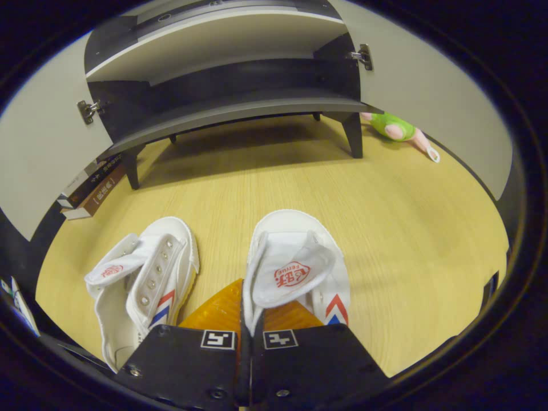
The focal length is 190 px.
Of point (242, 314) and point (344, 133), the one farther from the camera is point (344, 133).
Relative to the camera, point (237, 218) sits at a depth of 23.7 centimeters.
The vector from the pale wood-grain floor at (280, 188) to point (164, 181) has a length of 23.5 centimeters.
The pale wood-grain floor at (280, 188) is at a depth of 27.4 centimeters.
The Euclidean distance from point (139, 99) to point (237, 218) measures 43.0 centimeters.
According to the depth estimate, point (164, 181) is 32.0 centimeters from the camera.
